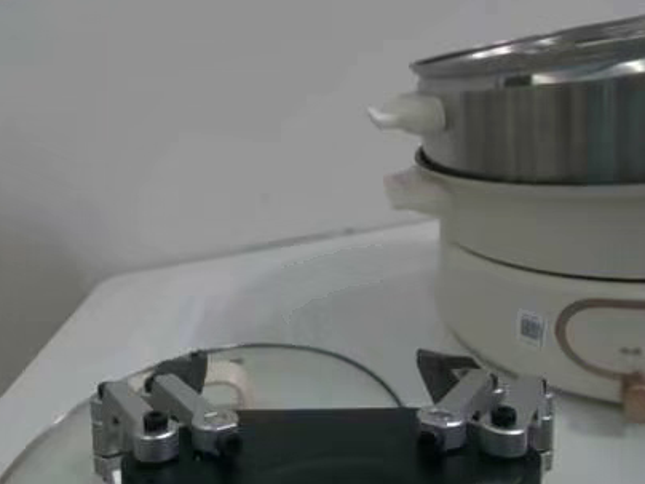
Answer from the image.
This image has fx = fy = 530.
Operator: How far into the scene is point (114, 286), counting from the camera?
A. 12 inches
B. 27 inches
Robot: B
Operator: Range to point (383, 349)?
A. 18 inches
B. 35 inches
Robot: A
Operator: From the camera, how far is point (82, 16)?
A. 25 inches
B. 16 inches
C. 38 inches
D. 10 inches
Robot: A
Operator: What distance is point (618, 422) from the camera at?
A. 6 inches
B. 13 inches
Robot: B
